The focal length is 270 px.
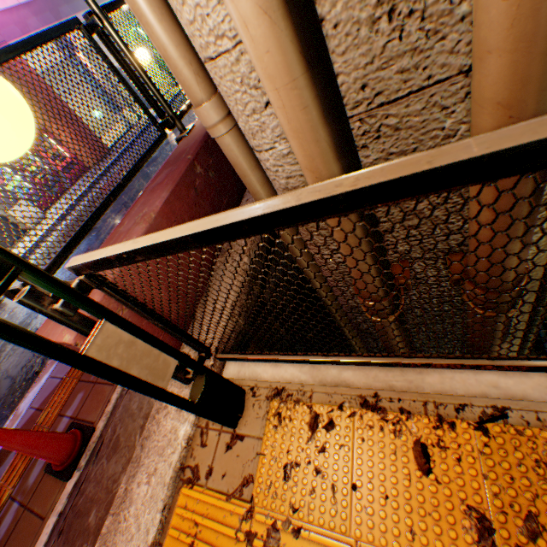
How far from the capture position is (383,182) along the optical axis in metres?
0.62

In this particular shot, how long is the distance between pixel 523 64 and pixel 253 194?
1652 millimetres

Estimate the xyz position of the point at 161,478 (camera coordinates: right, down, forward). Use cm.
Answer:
(-67, 121, 162)

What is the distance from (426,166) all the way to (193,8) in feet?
3.28

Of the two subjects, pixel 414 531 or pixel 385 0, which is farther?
pixel 414 531

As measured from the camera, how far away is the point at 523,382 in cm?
125

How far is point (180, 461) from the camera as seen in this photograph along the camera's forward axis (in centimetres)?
165

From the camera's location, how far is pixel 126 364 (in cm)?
113

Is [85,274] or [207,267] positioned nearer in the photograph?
[85,274]

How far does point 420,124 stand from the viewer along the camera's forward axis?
1100mm

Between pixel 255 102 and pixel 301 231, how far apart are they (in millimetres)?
815

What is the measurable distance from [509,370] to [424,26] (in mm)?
1407

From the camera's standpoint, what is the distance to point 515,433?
1091mm

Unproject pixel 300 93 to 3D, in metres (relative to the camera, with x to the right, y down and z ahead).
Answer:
(0.08, -0.50, 0.76)

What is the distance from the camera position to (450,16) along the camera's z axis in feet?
2.77

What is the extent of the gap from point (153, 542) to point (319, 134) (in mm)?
2090

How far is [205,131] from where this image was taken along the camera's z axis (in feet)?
9.65

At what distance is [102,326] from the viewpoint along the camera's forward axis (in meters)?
1.06

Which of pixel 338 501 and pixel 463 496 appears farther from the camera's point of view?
pixel 338 501

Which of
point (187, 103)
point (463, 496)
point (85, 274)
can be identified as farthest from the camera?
point (187, 103)

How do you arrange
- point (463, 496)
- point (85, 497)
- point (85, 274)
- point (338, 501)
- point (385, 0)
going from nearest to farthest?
point (385, 0) → point (463, 496) → point (338, 501) → point (85, 274) → point (85, 497)

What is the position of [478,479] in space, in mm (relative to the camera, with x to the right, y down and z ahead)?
(797, 800, 1064)

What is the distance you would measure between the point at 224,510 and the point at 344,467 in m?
0.68
